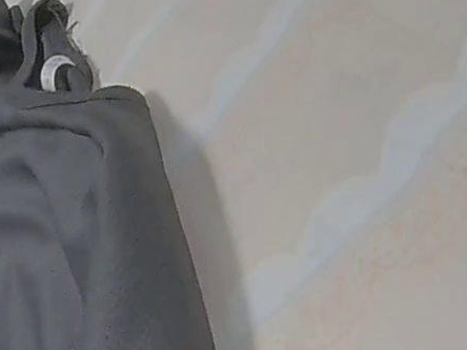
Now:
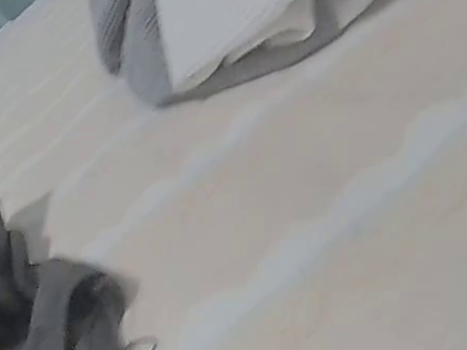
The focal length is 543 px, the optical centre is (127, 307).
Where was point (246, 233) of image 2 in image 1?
out of view
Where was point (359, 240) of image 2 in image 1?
out of view
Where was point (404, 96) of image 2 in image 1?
out of view
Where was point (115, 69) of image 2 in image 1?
out of view
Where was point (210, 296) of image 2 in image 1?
out of view
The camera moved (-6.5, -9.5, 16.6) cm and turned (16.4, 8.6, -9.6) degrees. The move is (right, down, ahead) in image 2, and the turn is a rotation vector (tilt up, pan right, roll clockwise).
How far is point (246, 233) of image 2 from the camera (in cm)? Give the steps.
Same point in image 1: out of view, so can't triangulate
Estimated depth ≈ 16.8 cm
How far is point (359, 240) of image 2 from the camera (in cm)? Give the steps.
Same point in image 1: out of view, so can't triangulate
Estimated depth ≈ 13.8 cm
